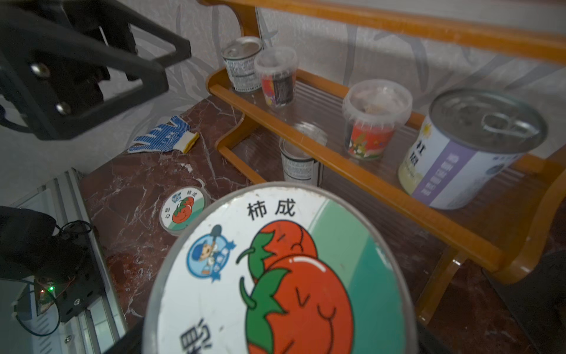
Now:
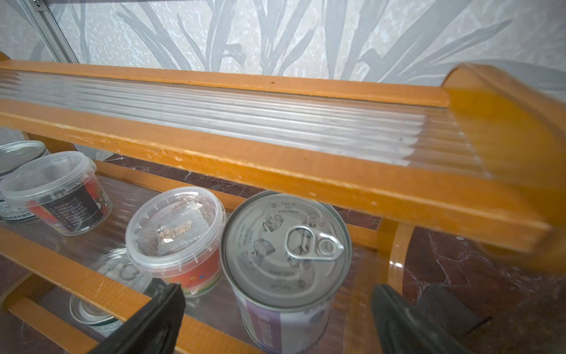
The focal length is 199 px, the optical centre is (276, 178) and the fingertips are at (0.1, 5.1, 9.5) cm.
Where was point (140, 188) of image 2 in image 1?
[311, 87]
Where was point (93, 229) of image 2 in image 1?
[286, 107]
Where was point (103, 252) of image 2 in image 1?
[294, 122]
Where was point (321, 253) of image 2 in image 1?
[515, 132]
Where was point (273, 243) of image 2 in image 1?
[470, 120]
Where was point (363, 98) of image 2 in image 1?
out of view
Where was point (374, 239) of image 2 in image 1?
[539, 166]
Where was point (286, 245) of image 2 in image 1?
[483, 122]
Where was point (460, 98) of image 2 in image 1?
out of view
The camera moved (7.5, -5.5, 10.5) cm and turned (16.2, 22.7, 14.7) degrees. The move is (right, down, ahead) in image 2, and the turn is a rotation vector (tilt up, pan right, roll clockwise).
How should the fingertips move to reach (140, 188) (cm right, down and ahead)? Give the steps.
Match in image 1: (311, 87)
Lens distortion: small
Corrected for the turn = (311, 87) rotated by (-16.2, -22.7, -14.7) degrees = (216, 152)
Disparity in x = 216 - 140 = 76 px
Pixels from centre = 216 - 276 = -60 px
Depth = (focal length * move right - pixels from centre * move ahead) / disparity = (199 * 7.5 - (-60) * 10.5) / 76 = (1492.5 - (-630)) / 76 = 2122.5 / 76 = 27.9 cm
Right of the camera = (x - centre x) * depth / focal length = (140 - 276) * 27.9 / 199 = -19.1 cm
Down from the camera = (y - centre y) * depth / focal length = (188 - 178) * 27.9 / 199 = 1.4 cm
Offset = (right, down, depth) - fingertips = (-19.1, 1.4, 27.9) - (0.1, 5.1, 9.5) = (-19.2, -3.7, 18.4) cm
Between the fingers? no
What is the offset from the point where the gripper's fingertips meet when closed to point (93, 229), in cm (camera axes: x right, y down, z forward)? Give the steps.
Match in image 1: (286, 107)
Lens distortion: small
Corrected for the turn = (286, 107) rotated by (-16.2, -22.7, -14.7) degrees = (194, 173)
Disparity in x = 194 - 93 = 101 px
Pixels from centre = 194 - 276 = -82 px
Depth = (focal length * move right - pixels from centre * move ahead) / disparity = (199 * 7.5 - (-82) * 10.5) / 101 = (1492.5 - (-861)) / 101 = 2353.5 / 101 = 23.3 cm
Right of the camera ~ -21.5 cm
Down from the camera ~ 5.6 cm
Offset = (right, down, depth) - fingertips = (-21.5, 5.6, 23.3) - (0.1, 5.1, 9.5) = (-21.6, 0.5, 13.8) cm
Between the fingers? no
